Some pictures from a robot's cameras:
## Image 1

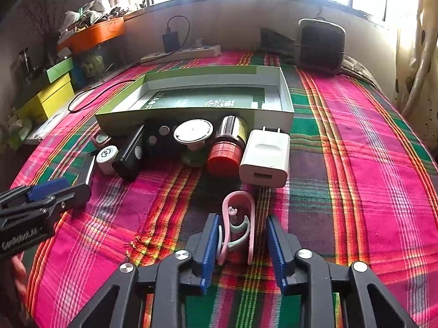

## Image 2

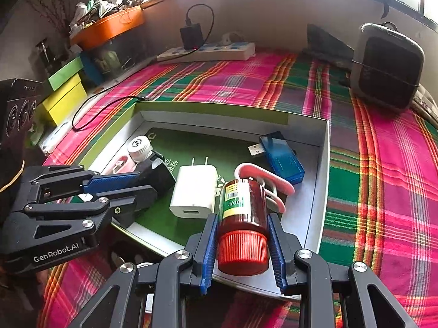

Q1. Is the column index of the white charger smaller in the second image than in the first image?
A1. Yes.

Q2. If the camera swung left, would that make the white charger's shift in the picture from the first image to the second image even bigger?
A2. No.

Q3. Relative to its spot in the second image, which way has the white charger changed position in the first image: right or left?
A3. Right.

